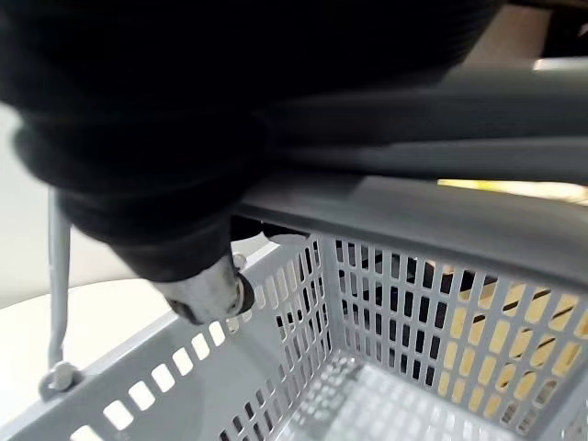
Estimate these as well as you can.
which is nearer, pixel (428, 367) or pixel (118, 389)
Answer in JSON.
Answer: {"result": "pixel (118, 389)"}
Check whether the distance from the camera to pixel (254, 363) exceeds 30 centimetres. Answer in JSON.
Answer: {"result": false}
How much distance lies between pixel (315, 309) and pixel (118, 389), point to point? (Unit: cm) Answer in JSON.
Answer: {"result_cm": 18.9}
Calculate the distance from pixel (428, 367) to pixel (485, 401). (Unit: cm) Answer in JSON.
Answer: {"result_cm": 5.1}
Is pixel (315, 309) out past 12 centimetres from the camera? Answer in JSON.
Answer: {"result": true}
